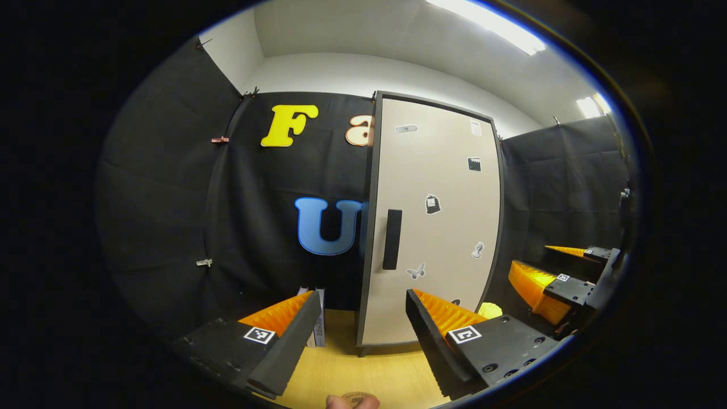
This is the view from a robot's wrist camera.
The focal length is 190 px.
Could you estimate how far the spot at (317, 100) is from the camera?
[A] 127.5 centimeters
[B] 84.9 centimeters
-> B
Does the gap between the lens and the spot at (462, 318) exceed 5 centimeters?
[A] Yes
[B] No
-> A
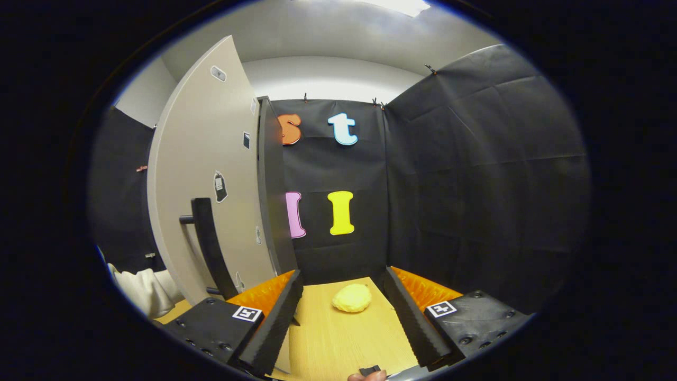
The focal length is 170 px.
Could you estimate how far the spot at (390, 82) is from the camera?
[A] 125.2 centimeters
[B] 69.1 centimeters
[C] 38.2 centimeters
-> A
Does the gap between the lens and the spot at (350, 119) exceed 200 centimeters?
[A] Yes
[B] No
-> B
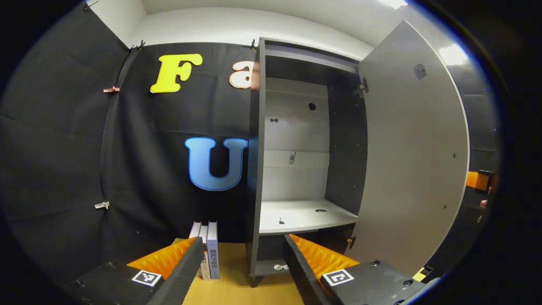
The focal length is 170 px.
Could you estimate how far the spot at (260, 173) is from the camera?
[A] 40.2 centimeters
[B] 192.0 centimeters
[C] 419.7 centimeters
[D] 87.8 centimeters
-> A
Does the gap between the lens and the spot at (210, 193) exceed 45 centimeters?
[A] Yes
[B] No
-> A
